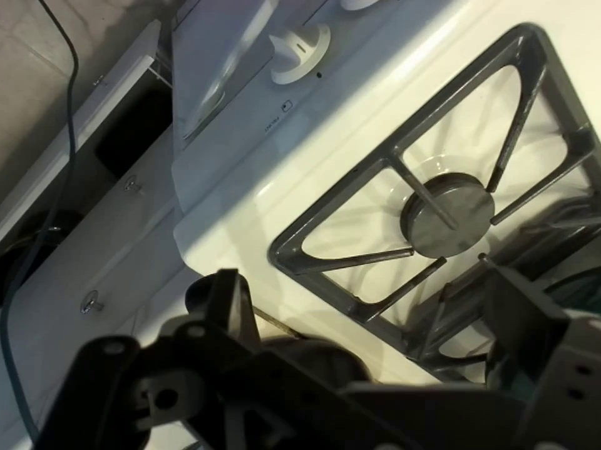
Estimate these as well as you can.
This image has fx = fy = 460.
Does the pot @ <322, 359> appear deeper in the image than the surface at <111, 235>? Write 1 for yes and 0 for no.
0
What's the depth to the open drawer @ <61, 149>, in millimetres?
About 828 millimetres.
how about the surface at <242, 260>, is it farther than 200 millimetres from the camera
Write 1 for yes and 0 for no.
1
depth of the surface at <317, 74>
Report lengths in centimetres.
Maybe 35 centimetres.
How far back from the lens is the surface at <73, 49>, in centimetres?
Close to 106 centimetres.
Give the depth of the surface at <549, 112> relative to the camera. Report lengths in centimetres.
It's roughly 38 centimetres from the lens.
